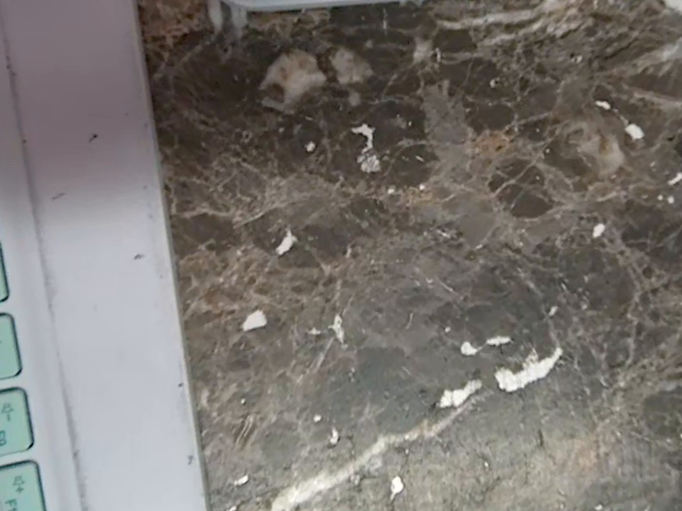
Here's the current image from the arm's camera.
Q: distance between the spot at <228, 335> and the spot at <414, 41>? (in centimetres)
It's about 8.7 cm.

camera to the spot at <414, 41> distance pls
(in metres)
It's 0.185 m away.

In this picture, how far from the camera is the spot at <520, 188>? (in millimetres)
Depth: 197 mm.

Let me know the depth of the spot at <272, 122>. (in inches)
I'd say 7.2 in.

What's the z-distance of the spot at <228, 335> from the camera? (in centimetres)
Roughly 19.1 cm.

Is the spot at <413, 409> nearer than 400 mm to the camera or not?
Yep.

